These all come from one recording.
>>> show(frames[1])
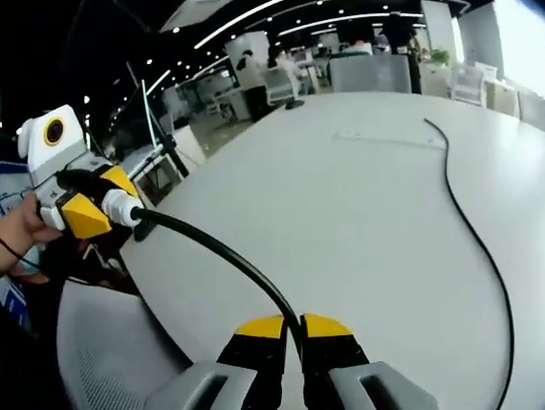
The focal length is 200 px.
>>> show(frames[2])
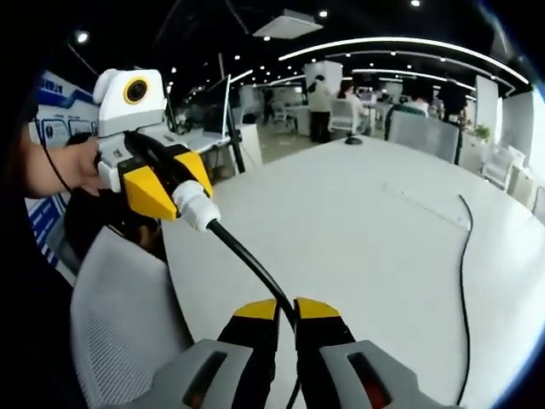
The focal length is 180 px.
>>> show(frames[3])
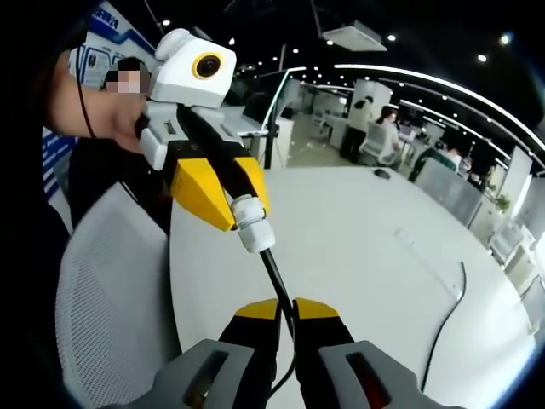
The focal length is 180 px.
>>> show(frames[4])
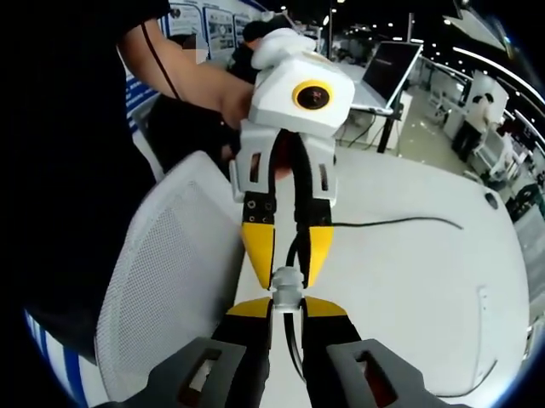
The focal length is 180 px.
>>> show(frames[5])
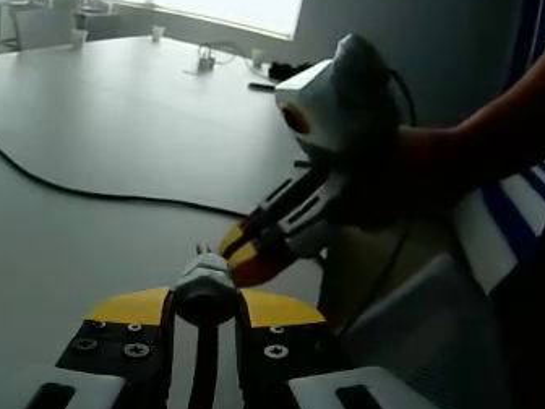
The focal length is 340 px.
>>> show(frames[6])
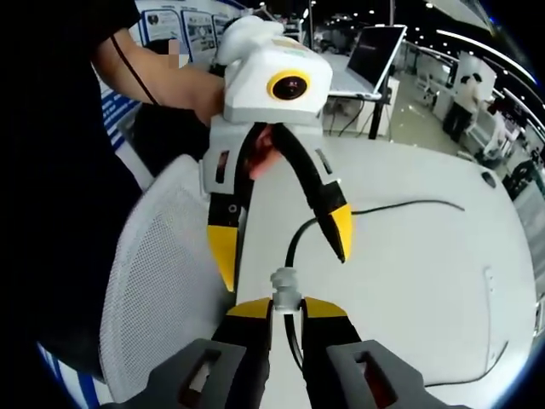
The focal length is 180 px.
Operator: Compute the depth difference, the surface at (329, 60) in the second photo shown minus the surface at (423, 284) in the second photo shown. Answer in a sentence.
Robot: The distance from the camera to the surface at (329, 60) in the second photo shown exceeds that to the surface at (423, 284) in the second photo shown by 379.4 centimetres.
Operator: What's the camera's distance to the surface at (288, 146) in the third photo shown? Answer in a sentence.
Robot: Measured from the camera, the surface at (288, 146) in the third photo shown is 203.4 centimetres away.
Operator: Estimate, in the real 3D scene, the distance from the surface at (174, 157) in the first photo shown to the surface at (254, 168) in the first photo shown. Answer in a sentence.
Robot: The surface at (174, 157) in the first photo shown and the surface at (254, 168) in the first photo shown sit about 43.0 centimetres from each other.
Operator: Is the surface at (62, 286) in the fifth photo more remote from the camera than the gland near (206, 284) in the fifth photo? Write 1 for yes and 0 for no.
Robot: 1
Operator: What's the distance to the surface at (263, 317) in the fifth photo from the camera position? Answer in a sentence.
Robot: The surface at (263, 317) in the fifth photo sits 9.8 centimetres from the camera.
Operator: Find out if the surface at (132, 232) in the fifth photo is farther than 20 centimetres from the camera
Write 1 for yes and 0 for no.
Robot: 1
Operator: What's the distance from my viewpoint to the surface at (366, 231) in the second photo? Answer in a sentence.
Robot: The distance between the camera and the surface at (366, 231) in the second photo comes out to 34.7 centimetres.
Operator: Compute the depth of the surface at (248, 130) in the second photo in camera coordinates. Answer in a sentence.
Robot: The surface at (248, 130) in the second photo lies at roughly 181.9 centimetres from the camera.
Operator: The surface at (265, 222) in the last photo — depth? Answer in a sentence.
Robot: The estimated depth of the surface at (265, 222) in the last photo from the camera is 33.9 centimetres.
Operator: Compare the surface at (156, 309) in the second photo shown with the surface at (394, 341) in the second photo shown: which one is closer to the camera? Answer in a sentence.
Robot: When the surface at (156, 309) in the second photo shown and the surface at (394, 341) in the second photo shown are compared by distance to the camera, the closer is the surface at (394, 341) in the second photo shown.
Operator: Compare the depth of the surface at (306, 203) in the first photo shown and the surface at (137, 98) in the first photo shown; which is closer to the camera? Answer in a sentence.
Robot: Measured from the camera, the closer of the surface at (306, 203) in the first photo shown and the surface at (137, 98) in the first photo shown is the surface at (306, 203) in the first photo shown.
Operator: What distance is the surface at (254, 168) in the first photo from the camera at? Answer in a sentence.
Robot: The distance from the camera to the surface at (254, 168) in the first photo is 52.9 centimetres.
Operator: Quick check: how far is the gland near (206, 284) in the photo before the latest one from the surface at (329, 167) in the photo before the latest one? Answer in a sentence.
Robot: The Euclidean distance from the gland near (206, 284) in the photo before the latest one to the surface at (329, 167) in the photo before the latest one measures 16.7 centimetres.
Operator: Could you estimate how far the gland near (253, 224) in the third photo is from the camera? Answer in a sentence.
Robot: The depth of the gland near (253, 224) in the third photo is 9.8 centimetres.
